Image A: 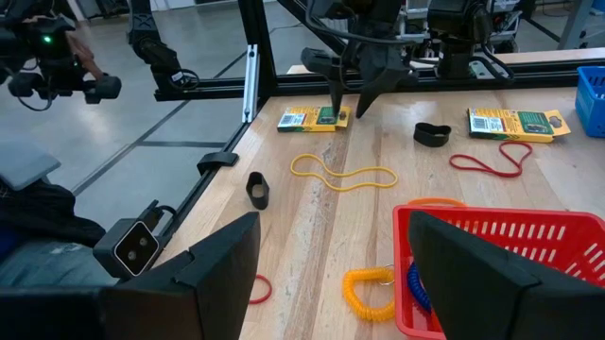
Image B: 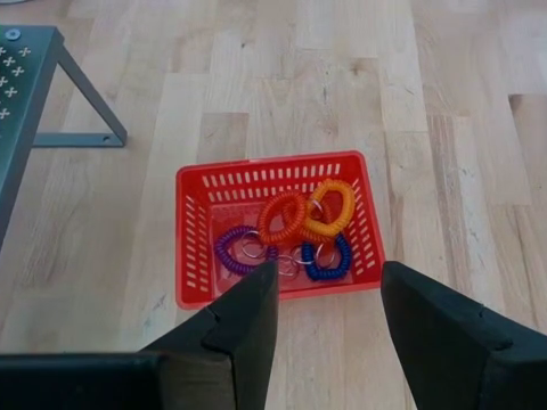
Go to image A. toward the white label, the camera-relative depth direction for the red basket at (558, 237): farther
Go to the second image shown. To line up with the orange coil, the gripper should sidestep left.
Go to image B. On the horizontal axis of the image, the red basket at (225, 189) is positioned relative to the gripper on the left.
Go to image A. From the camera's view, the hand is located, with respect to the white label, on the right.
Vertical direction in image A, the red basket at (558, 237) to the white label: up.
